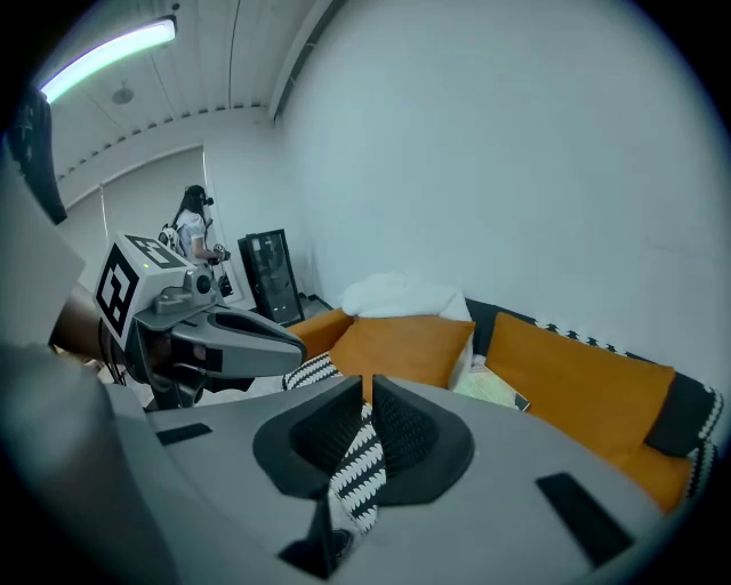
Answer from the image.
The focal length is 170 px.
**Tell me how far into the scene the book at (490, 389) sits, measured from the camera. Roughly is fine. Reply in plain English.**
34 cm or so.

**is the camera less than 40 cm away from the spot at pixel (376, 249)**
No

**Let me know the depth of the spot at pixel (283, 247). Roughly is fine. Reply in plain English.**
The depth is 164 cm.

